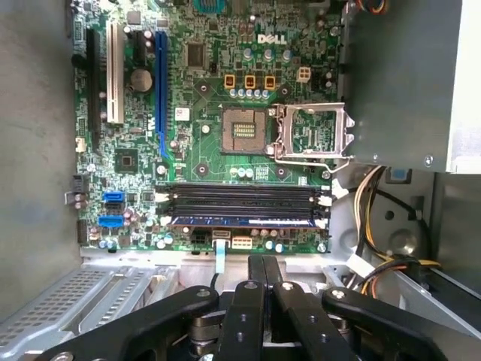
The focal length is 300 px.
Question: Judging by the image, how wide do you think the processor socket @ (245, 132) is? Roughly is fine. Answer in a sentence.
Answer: In reality, the processor socket @ (245, 132) is 4cm wide.

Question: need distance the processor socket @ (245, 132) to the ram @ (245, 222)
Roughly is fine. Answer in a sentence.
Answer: In the real scene, the processor socket @ (245, 132) and the ram @ (245, 222) are separated by 8cm, point to point.

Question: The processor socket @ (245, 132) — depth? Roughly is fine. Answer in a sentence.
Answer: The depth of the processor socket @ (245, 132) is 28cm.

